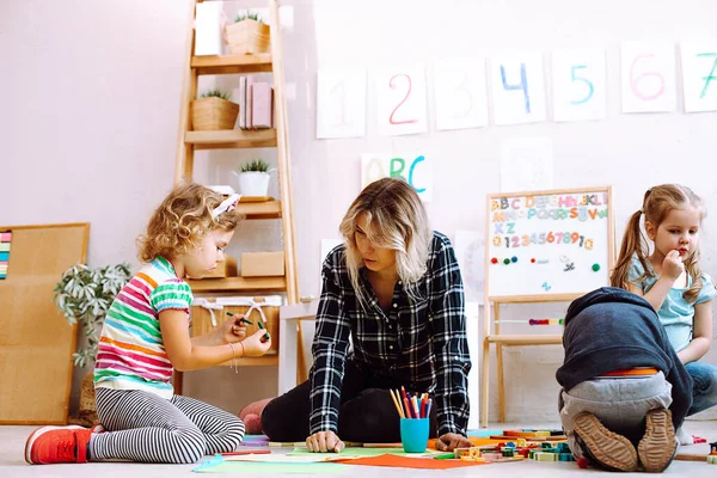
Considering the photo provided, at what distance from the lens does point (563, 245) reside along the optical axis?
10.2 ft

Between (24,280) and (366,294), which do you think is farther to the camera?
(24,280)

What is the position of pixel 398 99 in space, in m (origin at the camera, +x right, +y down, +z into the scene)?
(0.16, -0.56, 3.47)

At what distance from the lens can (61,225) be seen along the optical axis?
3.73 metres

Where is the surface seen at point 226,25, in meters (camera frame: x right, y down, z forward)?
(-0.53, -0.86, 3.47)

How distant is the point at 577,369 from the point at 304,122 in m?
2.29

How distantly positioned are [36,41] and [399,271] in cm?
274

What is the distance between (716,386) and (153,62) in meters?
2.67

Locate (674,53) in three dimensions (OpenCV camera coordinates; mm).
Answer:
(1198, -705, 3264)

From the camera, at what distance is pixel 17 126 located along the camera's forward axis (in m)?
3.88

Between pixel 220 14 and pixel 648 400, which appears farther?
pixel 220 14

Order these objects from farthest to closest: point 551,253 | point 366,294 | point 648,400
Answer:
point 551,253, point 366,294, point 648,400

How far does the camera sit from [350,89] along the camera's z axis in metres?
3.51

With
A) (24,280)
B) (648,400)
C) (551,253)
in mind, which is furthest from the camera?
(24,280)

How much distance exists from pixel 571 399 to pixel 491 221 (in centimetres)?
178

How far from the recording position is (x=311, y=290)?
3.47 meters

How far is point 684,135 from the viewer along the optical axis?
3.24 metres

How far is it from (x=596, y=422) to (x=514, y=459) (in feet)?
0.87

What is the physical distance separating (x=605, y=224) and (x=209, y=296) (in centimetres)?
152

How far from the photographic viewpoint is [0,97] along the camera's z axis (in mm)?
3916

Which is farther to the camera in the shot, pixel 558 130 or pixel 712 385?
pixel 558 130

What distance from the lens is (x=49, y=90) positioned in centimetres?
386

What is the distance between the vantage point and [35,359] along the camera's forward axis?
3.58 m
